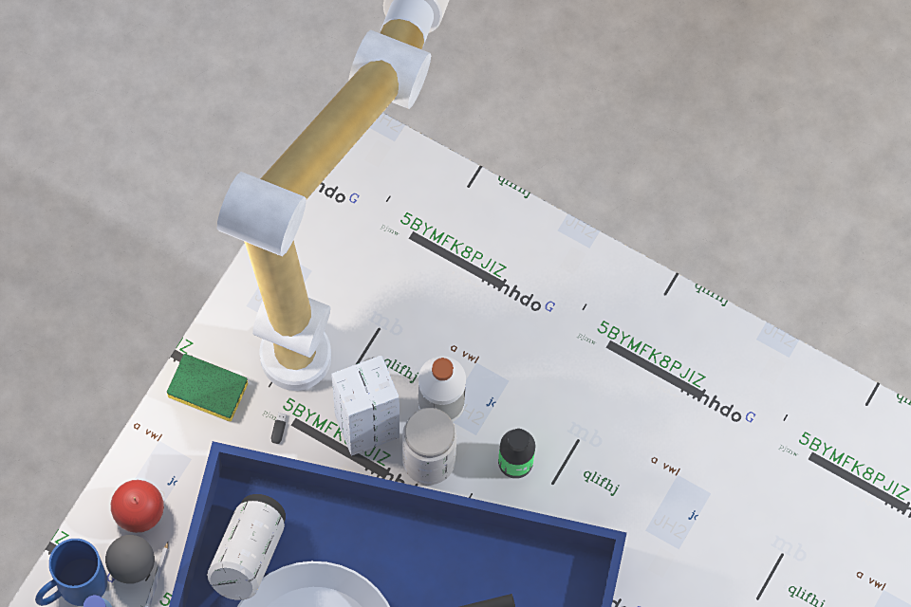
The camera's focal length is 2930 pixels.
<question>Could you estimate how far the plug located at (278, 428) is from the camera?</question>
<answer>roughly 4.23 meters</answer>
<question>please estimate depth for the jar located at (247, 547)</question>
<answer>roughly 4.06 meters</answer>
<question>camera to the bottle located at (442, 386) distance pls</question>
<answer>roughly 4.12 meters</answer>
<question>How far from the camera would you say the ball located at (129, 559) is?</question>
<answer>roughly 4.10 meters</answer>
<question>how far away is the spot at pixel (377, 605) from the camera in this shot</question>
<answer>roughly 4.12 meters</answer>
<question>Need depth of the spot at pixel (419, 550) from the camera.</question>
<answer>roughly 4.18 meters</answer>
